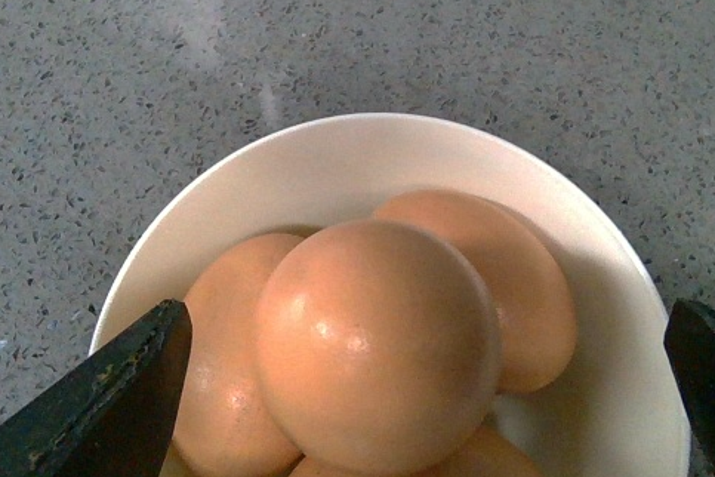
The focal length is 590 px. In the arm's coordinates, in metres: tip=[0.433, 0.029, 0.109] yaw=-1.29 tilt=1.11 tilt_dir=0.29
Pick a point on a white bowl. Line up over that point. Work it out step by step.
White bowl: pixel (606, 430)
Going straight down, the gripper lands at: (414, 317)
Error right in the image ≈ 0.043 m
Error up in the image ≈ -0.011 m
Image right, in the arm's axes = (cos(yaw), sin(yaw)) = (cos(-1.29), sin(-1.29)) = (0.277, -0.961)
Image up, in the arm's axes = (-sin(yaw), cos(yaw)) = (0.961, 0.277)
Move = error right × image right + error up × image up = 0.043 × (0.277, -0.961) + (-0.011) × (0.961, 0.277) = (0.001, -0.044) m
Target = tip + move = (0.433, 0.029) + (0.001, -0.044) = (0.434, -0.015) m
Distance to move = √(0.001² + (-0.044)²) = 0.044 m
Lined up before moving (within 0.02 m)? 0.044 ≥ 0.02, so no
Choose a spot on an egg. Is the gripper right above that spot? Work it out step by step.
Egg: pixel (378, 348)
Going straight down, the gripper lands at: (414, 317)
Error right in the image ≈ -0.006 m
Error up in the image ≈ -0.009 m
Image right, in the arm's axes = (cos(yaw), sin(yaw)) = (cos(-1.29), sin(-1.29)) = (0.277, -0.961)
Image up, in the arm's axes = (-sin(yaw), cos(yaw)) = (0.961, 0.277)
Move = error right × image right + error up × image up = -0.006 × (0.277, -0.961) + (-0.009) × (0.961, 0.277) = (-0.010, 0.003) m
Target = tip + move = (0.433, 0.029) + (-0.010, 0.003) = (0.423, 0.032) m
Distance to move = √((-0.010)² + 0.003²) = 0.010 m
Lined up (within 0.02 m)? 0.010 < 0.02, so yes
